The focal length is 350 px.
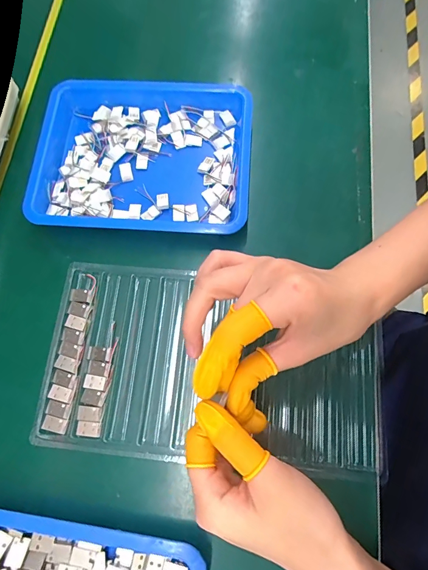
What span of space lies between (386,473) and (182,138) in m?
0.368

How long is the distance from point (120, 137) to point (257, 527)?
0.367m

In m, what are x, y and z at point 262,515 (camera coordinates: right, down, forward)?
(0.026, 0.125, 0.190)

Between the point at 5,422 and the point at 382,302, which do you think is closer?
the point at 382,302

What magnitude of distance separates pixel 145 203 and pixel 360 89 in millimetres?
278

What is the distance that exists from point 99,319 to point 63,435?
0.101 m

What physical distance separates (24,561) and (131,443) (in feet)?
0.348

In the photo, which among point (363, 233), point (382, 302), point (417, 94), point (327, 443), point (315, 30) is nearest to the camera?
point (382, 302)

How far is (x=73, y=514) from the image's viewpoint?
0.267 meters

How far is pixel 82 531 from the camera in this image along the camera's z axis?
259 mm

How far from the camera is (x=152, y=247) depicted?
35.2 centimetres

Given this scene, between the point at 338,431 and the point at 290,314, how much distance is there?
16.5 cm

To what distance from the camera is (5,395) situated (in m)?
0.313

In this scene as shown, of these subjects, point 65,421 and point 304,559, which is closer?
point 304,559

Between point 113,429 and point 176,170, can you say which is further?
point 176,170

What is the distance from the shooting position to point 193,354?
0.707 feet

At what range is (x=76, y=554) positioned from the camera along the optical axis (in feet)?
0.861

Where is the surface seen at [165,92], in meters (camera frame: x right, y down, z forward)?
(-0.053, -0.211, 0.384)

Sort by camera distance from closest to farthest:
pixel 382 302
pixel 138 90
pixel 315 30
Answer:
pixel 382 302 → pixel 138 90 → pixel 315 30

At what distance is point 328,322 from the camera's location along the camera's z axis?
0.204 metres

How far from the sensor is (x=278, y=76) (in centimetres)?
41.3

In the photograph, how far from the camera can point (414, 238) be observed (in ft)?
0.861

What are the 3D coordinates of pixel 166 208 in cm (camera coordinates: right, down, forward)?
(-4.7, -7.7, 35.3)
